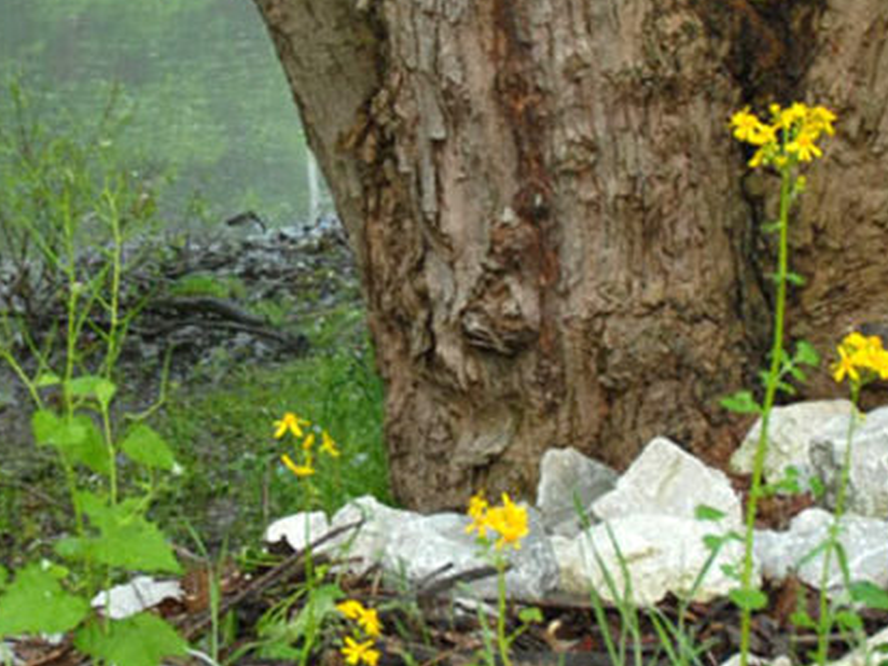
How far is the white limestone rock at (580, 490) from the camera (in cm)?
326.8
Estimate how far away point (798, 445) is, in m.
3.145
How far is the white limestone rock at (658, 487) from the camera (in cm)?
296.7
